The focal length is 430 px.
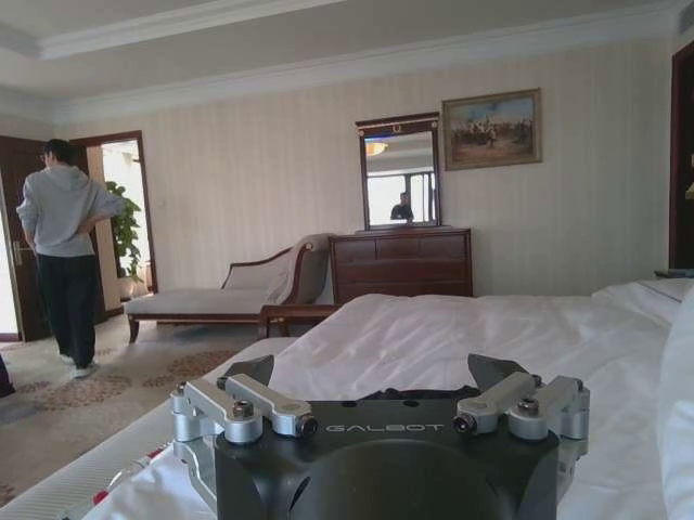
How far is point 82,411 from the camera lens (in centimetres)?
246.7

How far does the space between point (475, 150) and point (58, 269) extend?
11.016 ft

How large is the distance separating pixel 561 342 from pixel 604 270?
2.831 m

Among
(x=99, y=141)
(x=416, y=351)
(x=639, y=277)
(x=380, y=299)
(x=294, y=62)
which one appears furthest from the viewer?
(x=99, y=141)

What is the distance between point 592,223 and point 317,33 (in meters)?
2.700

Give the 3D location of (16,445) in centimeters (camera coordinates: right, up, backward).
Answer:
(-163.6, -88.7, -210.6)

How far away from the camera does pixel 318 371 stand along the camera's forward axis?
1034 mm

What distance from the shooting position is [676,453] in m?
0.462

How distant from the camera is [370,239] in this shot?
11.450 feet

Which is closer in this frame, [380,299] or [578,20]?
[380,299]

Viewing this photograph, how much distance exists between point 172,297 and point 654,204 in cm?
415.7

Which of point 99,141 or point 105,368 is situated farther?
point 99,141

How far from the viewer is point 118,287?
17.076 ft

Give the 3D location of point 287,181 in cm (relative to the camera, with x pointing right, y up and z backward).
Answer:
(-57.4, 81.0, -408.2)

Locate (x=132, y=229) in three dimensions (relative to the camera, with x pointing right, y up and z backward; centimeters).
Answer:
(-271.1, 47.1, -537.2)

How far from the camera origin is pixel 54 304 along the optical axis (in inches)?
120.93

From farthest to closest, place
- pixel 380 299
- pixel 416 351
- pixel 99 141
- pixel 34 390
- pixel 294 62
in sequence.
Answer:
pixel 99 141
pixel 294 62
pixel 34 390
pixel 380 299
pixel 416 351

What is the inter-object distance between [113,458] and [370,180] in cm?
317.7

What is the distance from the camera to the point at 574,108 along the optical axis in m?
3.444

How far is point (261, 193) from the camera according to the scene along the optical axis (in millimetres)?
4157

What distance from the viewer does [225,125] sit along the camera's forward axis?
164.14 inches

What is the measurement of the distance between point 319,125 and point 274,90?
0.553 metres

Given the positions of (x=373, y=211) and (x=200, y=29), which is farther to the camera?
(x=373, y=211)
